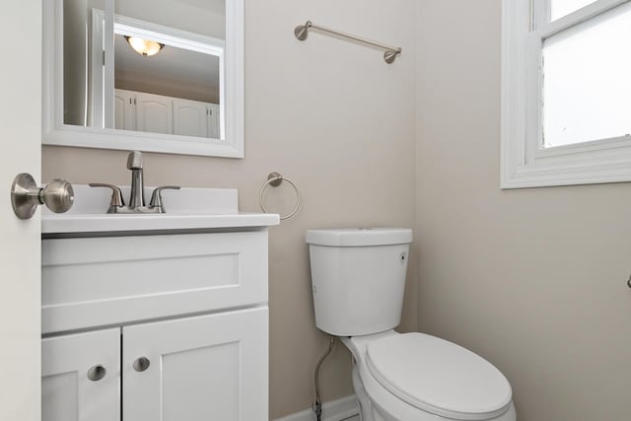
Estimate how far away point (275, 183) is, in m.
1.29
